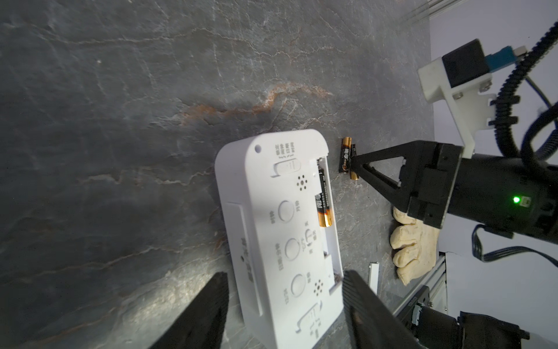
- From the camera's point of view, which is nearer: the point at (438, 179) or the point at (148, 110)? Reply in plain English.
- That would be the point at (148, 110).
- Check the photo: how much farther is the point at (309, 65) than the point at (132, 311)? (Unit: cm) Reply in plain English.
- Roughly 10.3 cm farther from the camera.
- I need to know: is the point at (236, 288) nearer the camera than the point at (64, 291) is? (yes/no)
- No
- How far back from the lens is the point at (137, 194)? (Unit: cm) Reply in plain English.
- 11.0 cm or so.
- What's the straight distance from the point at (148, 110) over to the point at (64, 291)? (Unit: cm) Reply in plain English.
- It comes to 9.2 cm.
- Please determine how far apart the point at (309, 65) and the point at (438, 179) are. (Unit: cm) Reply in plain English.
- Somewhere around 15.6 cm.
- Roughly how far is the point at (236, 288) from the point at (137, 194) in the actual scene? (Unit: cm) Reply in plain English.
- Estimated: 9.1 cm.
